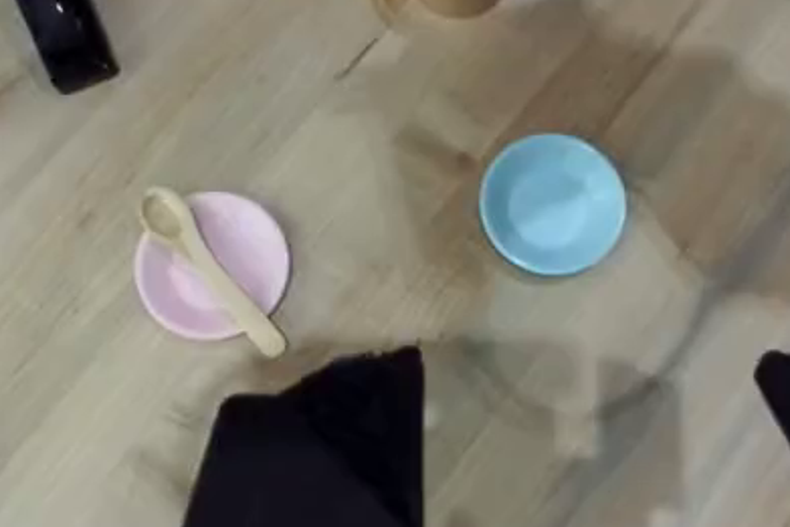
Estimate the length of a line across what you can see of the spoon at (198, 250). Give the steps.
True size ≈ 10.9 cm
Edges: (145, 193), (286, 344)
Apparent size = sqrt((286 - 145)^2 + (344 - 193)^2) = 207 px
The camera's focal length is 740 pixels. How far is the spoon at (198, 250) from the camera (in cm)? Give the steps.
Depth = focal length * true size / apparent size = 740 * 10.9 / 207 = 39.0 cm
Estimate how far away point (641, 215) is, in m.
0.411
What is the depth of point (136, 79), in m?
0.409
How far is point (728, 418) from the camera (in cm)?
39.6
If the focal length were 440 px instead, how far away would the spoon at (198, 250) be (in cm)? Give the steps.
Depth = focal length * true size / apparent size = 440 * 10.9 / 207 = 23.2 cm
